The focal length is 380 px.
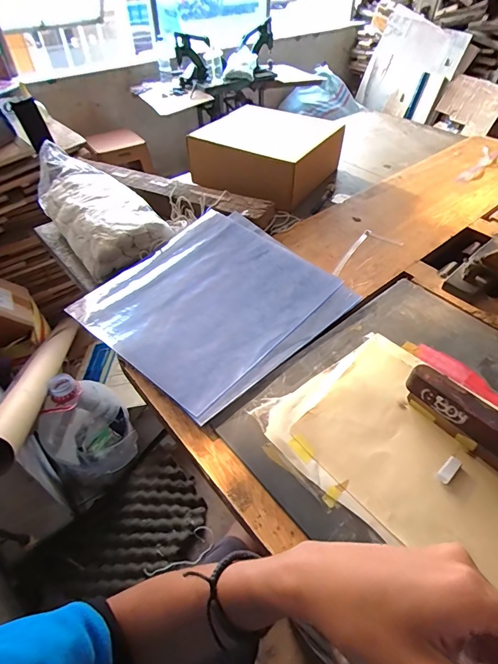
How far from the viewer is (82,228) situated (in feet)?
2.11

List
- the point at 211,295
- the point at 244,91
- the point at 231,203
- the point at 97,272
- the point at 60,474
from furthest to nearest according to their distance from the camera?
the point at 244,91
the point at 60,474
the point at 231,203
the point at 97,272
the point at 211,295

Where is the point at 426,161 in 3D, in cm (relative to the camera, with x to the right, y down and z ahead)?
(42.9, -41.3, 91.7)

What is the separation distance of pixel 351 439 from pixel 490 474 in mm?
141

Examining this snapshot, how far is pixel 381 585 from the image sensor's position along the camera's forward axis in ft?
0.65

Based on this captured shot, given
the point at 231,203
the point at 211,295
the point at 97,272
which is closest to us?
the point at 211,295

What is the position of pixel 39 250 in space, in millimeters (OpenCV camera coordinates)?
(-832, -324, 1500)

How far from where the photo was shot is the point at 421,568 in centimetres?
19.7

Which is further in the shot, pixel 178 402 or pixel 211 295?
pixel 211 295

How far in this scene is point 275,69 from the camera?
246.1 centimetres

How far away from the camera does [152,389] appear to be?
465 millimetres

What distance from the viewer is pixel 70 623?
304 millimetres

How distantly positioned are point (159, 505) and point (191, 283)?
0.86 m

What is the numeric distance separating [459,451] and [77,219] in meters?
0.66

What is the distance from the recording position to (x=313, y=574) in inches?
8.59

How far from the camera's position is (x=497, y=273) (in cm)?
56.5

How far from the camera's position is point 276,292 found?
1.819 feet

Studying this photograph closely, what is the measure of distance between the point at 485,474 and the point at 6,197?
63.68 inches

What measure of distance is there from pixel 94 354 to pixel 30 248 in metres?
0.48

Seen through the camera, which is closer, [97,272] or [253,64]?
[97,272]

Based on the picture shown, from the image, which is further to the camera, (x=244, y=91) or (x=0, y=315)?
(x=244, y=91)

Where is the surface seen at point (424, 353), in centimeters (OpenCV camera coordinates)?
(23.1, 2.9, 49.9)

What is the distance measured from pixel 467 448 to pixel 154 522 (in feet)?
3.35
